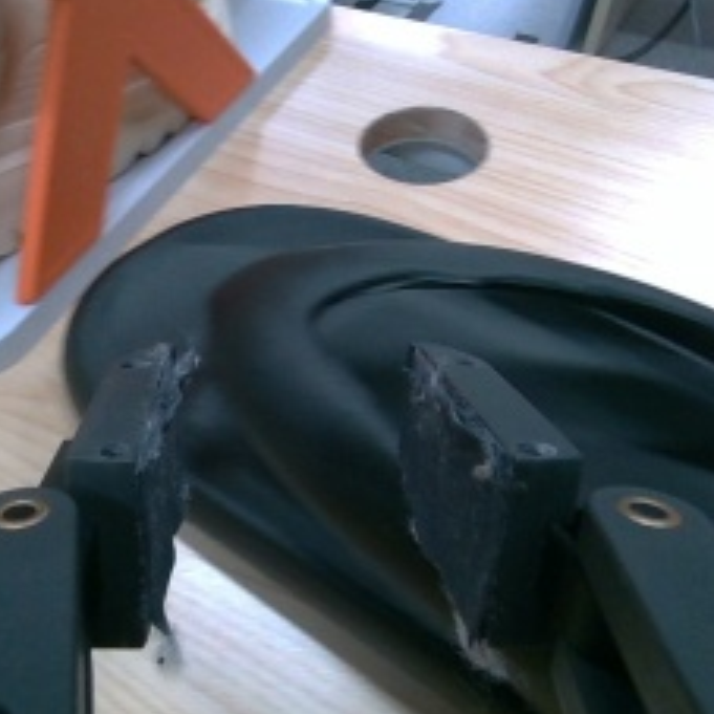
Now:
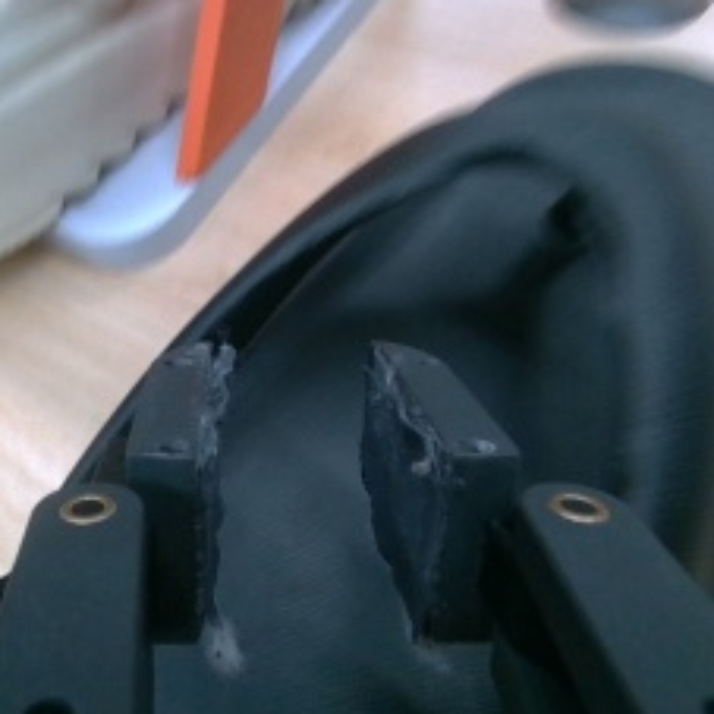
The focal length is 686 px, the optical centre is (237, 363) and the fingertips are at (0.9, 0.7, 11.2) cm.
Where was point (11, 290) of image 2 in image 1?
out of view
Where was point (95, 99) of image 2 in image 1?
out of view
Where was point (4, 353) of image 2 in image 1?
out of view
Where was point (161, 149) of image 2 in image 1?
[6, 275]
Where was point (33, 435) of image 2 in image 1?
out of view
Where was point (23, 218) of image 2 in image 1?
out of view
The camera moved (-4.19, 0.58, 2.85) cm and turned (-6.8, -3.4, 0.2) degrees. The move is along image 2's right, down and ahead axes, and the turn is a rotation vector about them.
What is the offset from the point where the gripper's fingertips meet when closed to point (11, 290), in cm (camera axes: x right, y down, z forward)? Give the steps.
Match in image 1: out of view, so can't triangulate
Depth ≈ 20.5 cm
Right of the camera = (x − centre x) × depth / focal length = (11 − 237) × 20.5 / 686 = -6.8 cm
Down from the camera = (y − centre y) × depth / focal length = (290 − 363) × 20.5 / 686 = -2.2 cm
From the fingertips = (right, down, depth) − fingertips = (-6.8, -2.2, 20.5) − (0.9, 0.7, 11.2) = (-7.7, -2.9, 9.3) cm
Between the fingers? no
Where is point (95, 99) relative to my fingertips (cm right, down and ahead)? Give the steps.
Match in image 1: out of view, so can't triangulate
Depth ≈ 18.4 cm
Right of the camera = (x − centre x) × depth / focal length = (95 − 237) × 18.4 / 686 = -3.8 cm
Down from the camera = (y − centre y) × depth / focal length = (99 − 363) × 18.4 / 686 = -7.1 cm
From the fingertips = (right, down, depth) − fingertips = (-3.8, -7.1, 18.4) − (0.9, 0.7, 11.2) = (-4.7, -7.8, 7.2) cm
Between the fingers? no
